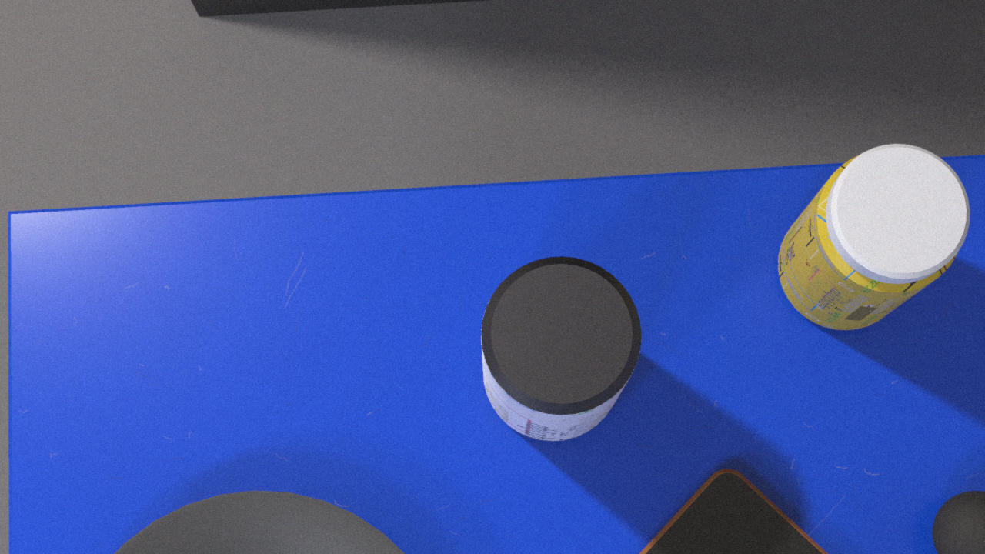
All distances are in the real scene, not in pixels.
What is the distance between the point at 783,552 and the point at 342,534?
0.675 feet

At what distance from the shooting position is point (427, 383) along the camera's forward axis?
792 mm

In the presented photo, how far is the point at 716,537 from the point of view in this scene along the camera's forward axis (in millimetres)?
769

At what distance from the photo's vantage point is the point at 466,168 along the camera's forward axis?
4.826 feet

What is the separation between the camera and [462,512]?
0.780m

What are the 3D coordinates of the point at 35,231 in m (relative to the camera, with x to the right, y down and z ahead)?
(-0.224, -0.022, 0.806)

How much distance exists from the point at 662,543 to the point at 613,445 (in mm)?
52

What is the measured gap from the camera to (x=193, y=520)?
2.492 feet

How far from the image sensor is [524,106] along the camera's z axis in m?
1.482

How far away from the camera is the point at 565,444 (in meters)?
0.786

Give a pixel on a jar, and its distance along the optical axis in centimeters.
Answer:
(873,236), 67.8 centimeters

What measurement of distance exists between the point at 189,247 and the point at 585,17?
2.508ft

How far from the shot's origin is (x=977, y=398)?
79.0cm

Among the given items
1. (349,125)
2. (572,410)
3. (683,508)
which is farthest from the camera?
(349,125)

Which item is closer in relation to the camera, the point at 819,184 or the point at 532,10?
the point at 819,184

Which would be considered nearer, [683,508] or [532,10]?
[683,508]

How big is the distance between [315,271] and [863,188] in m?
0.271

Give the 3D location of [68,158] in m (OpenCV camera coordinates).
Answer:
(-0.380, -0.106, 1.473)
